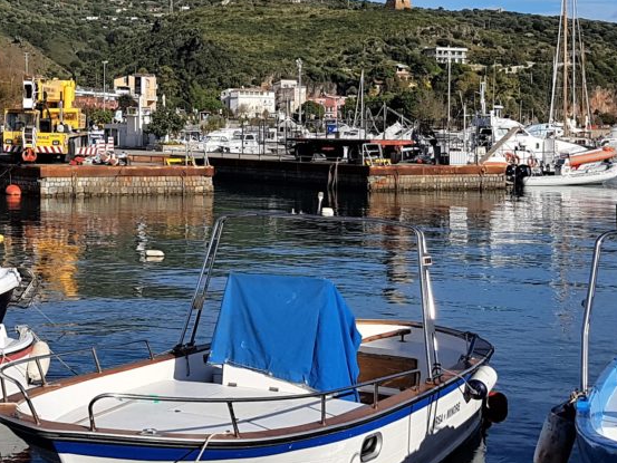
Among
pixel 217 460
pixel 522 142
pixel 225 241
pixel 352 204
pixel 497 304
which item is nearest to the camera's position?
pixel 217 460

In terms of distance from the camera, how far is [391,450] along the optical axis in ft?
37.7

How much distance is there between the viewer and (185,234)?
1588 inches

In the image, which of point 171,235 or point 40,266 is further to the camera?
point 171,235

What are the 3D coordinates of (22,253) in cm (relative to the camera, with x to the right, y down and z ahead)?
(-830, 67, 3350)

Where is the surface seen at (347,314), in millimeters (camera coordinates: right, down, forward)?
(374, 814, 11855)

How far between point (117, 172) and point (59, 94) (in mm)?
9791

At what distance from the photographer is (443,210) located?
53.2m

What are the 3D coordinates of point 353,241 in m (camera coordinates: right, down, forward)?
(1.39, 0.30, 37.96)

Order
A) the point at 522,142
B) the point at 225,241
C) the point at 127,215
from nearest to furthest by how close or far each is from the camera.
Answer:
1. the point at 225,241
2. the point at 127,215
3. the point at 522,142

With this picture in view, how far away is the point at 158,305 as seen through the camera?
80.9 feet

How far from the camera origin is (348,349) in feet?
38.7

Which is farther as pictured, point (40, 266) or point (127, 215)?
point (127, 215)

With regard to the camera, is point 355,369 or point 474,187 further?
point 474,187

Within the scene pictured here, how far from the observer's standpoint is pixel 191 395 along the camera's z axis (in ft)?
38.9

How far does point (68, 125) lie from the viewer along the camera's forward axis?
62.6 metres

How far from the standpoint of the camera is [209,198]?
186ft

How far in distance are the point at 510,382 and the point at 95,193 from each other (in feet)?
122

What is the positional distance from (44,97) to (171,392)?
5358 centimetres

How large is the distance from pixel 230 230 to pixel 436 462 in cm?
2968

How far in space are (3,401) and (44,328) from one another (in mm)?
10796

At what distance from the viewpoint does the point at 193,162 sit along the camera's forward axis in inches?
2470

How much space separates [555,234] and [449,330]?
29.2 meters
